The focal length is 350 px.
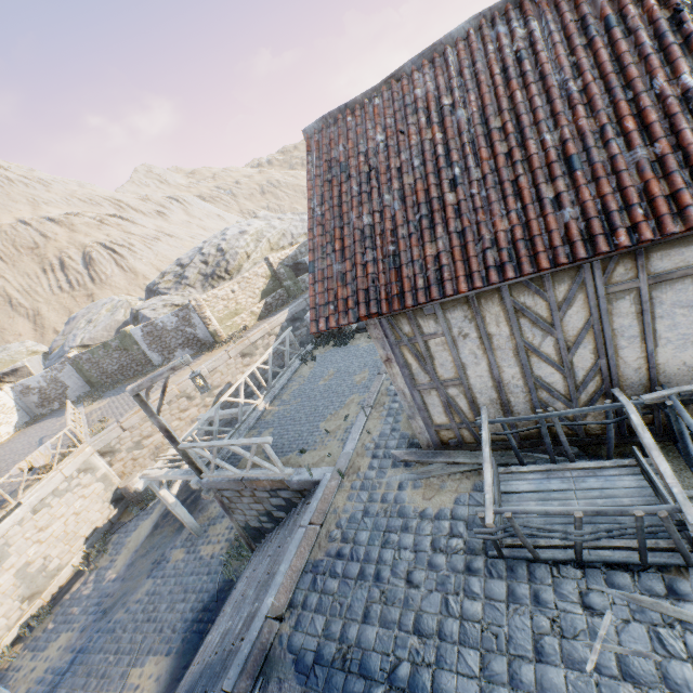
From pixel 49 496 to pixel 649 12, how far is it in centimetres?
2061

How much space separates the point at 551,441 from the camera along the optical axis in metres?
5.36

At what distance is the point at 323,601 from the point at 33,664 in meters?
12.3

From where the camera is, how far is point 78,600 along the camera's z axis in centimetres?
1207

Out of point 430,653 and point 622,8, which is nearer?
point 430,653

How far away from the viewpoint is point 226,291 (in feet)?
73.7

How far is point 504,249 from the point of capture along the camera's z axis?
429cm

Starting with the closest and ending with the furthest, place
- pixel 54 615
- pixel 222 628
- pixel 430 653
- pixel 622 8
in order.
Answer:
pixel 430 653
pixel 622 8
pixel 222 628
pixel 54 615

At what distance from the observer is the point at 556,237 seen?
4.00m

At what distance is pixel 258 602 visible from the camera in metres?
5.70

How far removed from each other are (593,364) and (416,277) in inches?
102

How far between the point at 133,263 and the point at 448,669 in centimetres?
6094

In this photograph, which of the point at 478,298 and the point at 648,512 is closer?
the point at 648,512

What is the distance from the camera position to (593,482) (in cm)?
458

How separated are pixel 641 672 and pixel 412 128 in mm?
7032

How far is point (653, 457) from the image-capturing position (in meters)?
3.56

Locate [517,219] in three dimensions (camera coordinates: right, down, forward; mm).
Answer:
(2119, -1581, 4305)

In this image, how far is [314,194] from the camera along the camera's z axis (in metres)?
6.48

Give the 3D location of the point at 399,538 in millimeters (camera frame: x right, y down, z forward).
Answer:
(790, 2893, 5215)

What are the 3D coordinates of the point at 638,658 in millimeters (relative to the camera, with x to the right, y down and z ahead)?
(2673, 2861, 3174)

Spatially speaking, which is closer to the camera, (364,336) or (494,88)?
(494,88)

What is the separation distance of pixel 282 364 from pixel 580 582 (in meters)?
18.8

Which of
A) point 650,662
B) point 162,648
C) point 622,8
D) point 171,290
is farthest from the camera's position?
point 171,290
